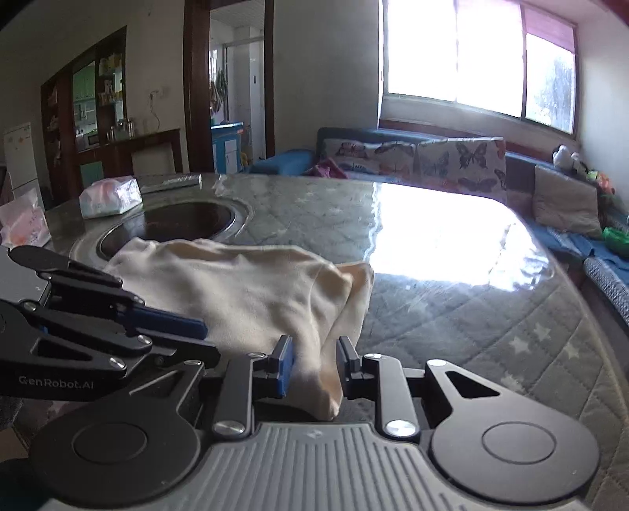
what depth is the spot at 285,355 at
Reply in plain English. It's about 0.4 feet away.
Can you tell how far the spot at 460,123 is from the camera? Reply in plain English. Its depth is about 7.1 feet.
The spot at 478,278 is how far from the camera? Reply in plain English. About 0.9 feet.
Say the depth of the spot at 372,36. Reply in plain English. The depth is 4.9 feet.
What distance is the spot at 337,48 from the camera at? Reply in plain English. Close to 5.3 feet.
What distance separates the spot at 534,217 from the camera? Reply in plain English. The spot at 534,217 sits about 5.0 feet away.
